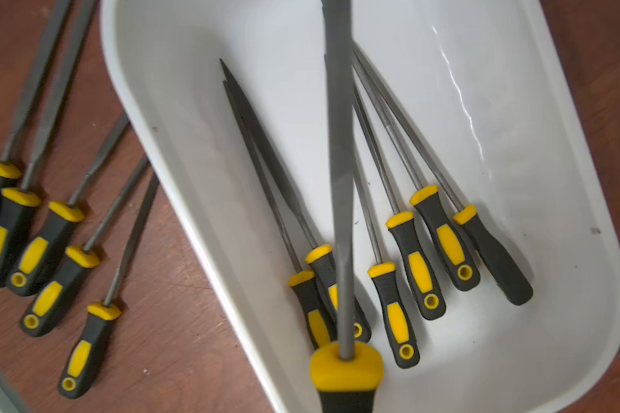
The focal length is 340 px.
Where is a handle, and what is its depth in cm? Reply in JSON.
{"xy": [36, 264], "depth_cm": 20.5}
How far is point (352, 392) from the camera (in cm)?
8.1
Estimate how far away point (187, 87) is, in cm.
17.4
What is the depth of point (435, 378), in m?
0.208
